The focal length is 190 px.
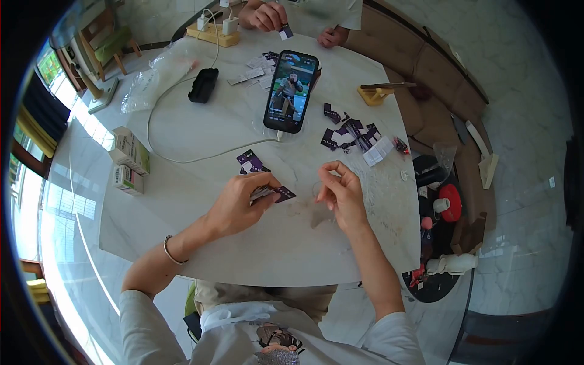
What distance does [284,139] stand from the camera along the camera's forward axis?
0.39 metres

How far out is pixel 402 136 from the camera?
1.673ft

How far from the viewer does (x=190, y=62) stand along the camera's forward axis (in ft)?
1.19

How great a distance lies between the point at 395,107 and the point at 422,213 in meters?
0.70

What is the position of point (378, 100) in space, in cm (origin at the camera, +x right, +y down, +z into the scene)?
(26.2, -25.9, 50.6)

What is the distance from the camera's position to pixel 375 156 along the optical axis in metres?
0.41

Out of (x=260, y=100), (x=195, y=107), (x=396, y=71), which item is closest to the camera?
(x=195, y=107)

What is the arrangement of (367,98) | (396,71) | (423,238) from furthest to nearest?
(396,71) > (423,238) > (367,98)

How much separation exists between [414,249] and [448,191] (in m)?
1.00

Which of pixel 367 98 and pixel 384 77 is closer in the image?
pixel 367 98

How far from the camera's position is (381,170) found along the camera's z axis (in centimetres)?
43.5

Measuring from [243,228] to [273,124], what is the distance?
21.8 centimetres

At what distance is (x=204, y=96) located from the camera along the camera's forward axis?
1.195ft

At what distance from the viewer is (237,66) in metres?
0.42

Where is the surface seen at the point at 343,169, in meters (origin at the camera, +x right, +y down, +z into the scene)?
(0.084, -0.024, 0.316)

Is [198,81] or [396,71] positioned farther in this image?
[396,71]

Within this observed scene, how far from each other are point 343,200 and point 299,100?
0.695 ft

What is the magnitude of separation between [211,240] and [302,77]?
0.33 meters

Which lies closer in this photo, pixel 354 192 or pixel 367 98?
pixel 354 192

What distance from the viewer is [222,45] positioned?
0.43 meters

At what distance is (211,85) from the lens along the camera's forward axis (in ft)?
1.22

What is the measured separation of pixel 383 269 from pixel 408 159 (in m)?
0.35

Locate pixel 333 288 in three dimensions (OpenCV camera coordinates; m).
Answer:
(0.131, 0.359, 0.550)
